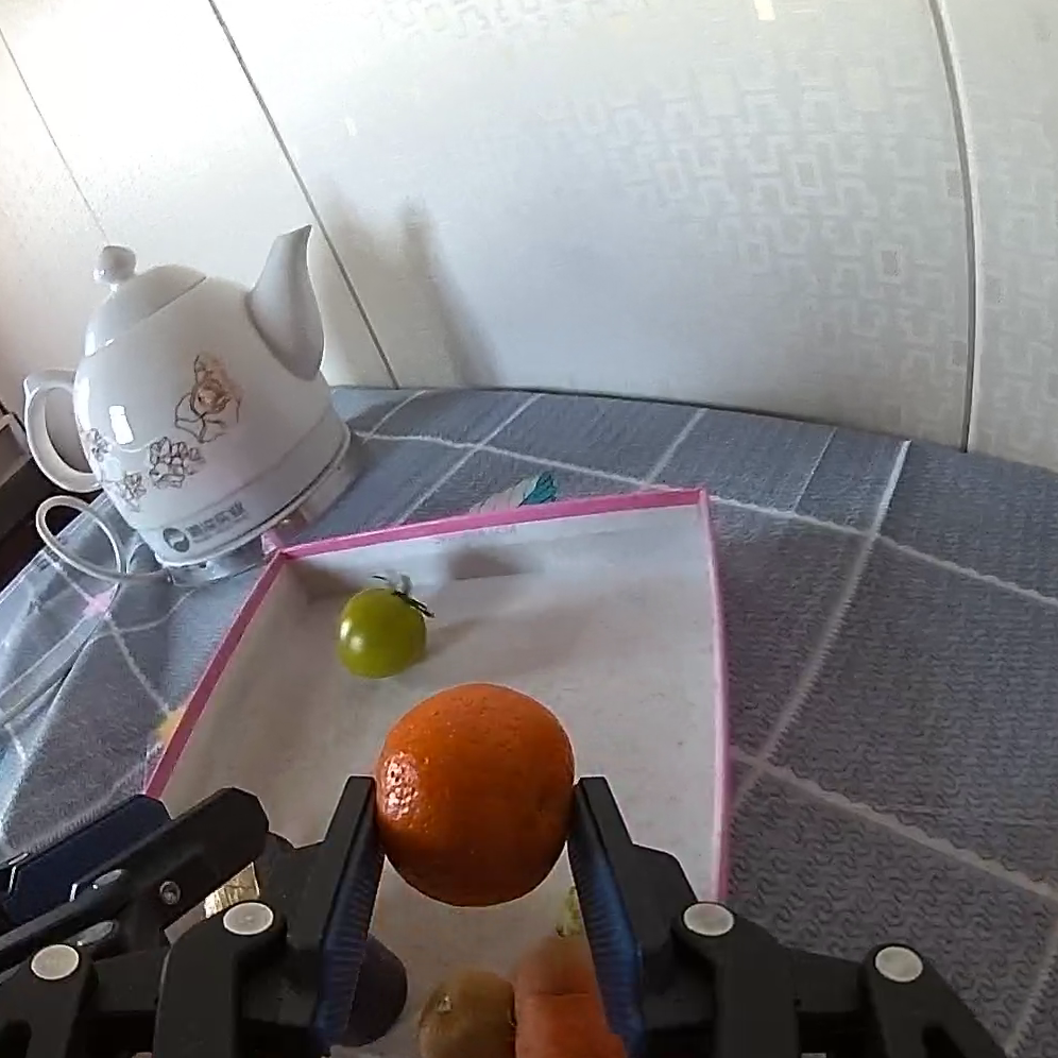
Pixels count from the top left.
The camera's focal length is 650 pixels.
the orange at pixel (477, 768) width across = 34 mm.
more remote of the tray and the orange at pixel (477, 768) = The tray.
